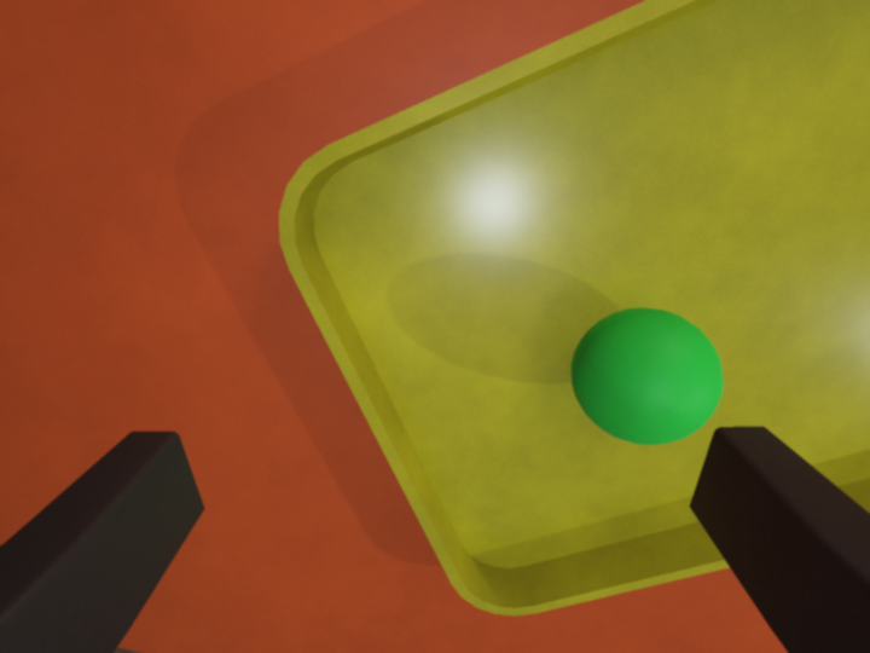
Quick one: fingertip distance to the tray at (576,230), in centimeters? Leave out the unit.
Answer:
13.8
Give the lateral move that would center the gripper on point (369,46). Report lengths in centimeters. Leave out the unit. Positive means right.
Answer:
-2.9
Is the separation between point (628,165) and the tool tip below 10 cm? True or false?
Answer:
false
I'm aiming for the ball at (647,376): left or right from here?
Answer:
right
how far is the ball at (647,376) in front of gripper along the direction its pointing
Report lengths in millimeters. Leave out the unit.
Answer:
66
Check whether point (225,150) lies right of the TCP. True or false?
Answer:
false
